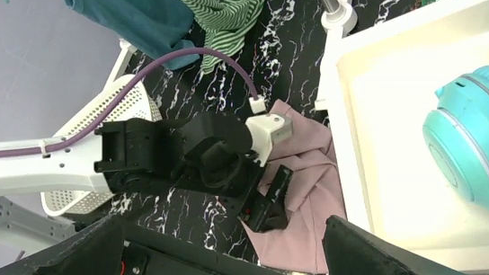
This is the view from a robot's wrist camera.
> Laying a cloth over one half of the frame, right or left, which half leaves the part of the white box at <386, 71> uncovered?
left
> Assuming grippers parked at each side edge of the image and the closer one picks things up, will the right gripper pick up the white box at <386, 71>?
yes
